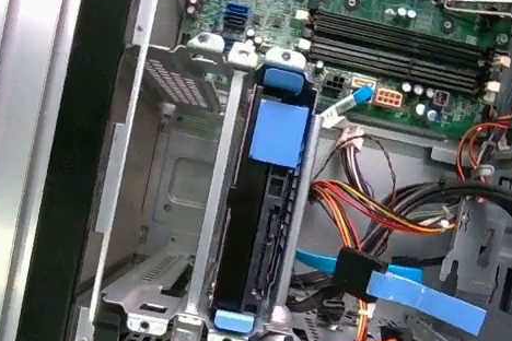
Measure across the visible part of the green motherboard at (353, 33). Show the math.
Actual span ≈ 24.7 cm
Opposite edges: (182, 33), (510, 33)
Span in the image = 510 - 182 = 328 px
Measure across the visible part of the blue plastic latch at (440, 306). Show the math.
Actual span ≈ 3.3 cm
Opposite edges: (370, 280), (481, 322)
Span in the image = sqrt((481 - 370)^2 + (322 - 280)^2) = 119 px
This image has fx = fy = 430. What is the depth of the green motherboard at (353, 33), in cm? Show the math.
Distance = focal length * actual span / span in the image = 430 * 24.7 / 328 = 32.4 cm
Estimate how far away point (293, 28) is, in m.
0.322
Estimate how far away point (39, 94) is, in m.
0.334
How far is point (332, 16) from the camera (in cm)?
31.7
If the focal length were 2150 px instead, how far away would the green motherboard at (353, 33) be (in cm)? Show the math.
Distance = focal length * actual span / span in the image = 2150 * 24.7 / 328 = 161.9 cm
